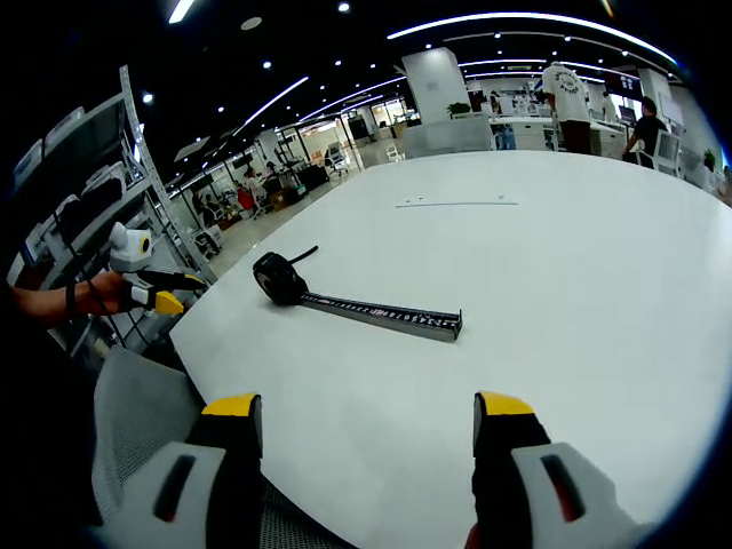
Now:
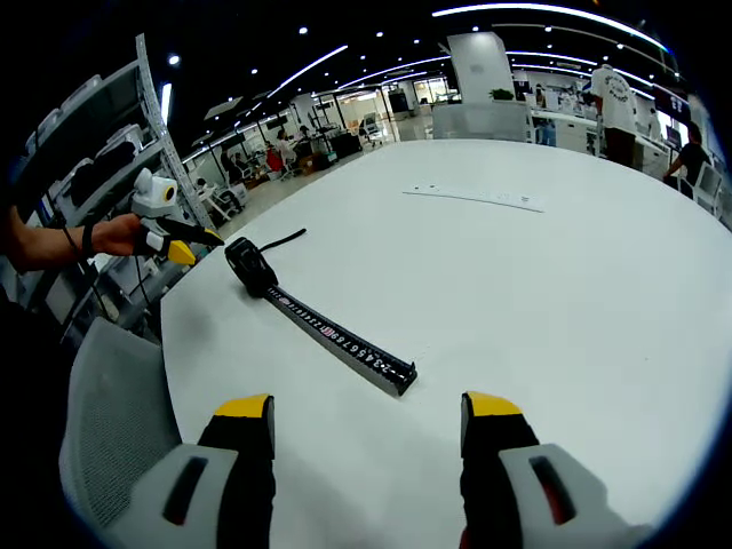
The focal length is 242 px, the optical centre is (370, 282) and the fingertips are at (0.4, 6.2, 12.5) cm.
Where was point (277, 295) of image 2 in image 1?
[313, 299]
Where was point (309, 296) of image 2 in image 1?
[345, 294]
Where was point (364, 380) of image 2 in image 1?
[419, 338]
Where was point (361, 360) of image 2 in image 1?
[417, 323]
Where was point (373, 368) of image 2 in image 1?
[428, 326]
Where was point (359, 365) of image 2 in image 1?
[414, 329]
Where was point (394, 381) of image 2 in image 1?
[449, 328]
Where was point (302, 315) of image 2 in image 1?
[347, 307]
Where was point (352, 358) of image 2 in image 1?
[407, 326]
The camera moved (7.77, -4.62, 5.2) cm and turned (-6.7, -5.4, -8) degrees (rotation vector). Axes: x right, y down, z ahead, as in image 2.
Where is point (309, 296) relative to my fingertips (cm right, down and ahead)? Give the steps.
Same point in image 1: (345, 294)
Lens distortion: small
Corrected for the turn = (345, 294) rotated by (6.7, 5.4, 8) degrees = (368, 264)
Disparity in x = 368 − 309 = 59 px
Pixels from centre = 368 − 370 = -2 px
Depth = (focal length × move right − pixels from centre × move ahead) ÷ disparity = (242 × 7.77 − (-2) × 5.2) ÷ 59 = (1880.34 − (-10.4)) ÷ 59 = 1890.74 ÷ 59 = 32.0 cm
Right of the camera ≈ -8.3 cm
Down from the camera ≈ 1.9 cm
From the fingertips = (right, down, depth) − fingertips = (-8.3, 1.9, 32.0) − (0.4, 6.2, 12.5) = (-8.7, -4.3, 19.5) cm
If I closed now, would that point be between the fingertips? no
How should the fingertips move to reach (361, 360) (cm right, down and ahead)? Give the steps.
Same point in image 1: (417, 323)
Lens distortion: small
Corrected for the turn = (417, 323) rotated by (6.7, 5.4, 8) degrees = (436, 303)
Disparity in x = 436 − 361 = 75 px
Pixels from centre = 436 − 370 = 66 px
Depth = (focal length × move right − pixels from centre × move ahead) ÷ disparity = (242 × 7.77 − 66 × 5.2) ÷ 75 = (1880.34 − 343.2) ÷ 75 = 1537.14 ÷ 75 = 20.5 cm
Right of the camera ≈ -0.8 cm
Down from the camera ≈ 6.8 cm
From the fingertips = (right, down, depth) − fingertips = (-0.8, 6.8, 20.5) − (0.4, 6.2, 12.5) = (-1.2, 0.6, 8.0) cm
If I closed now, would that point be between the fingertips? no
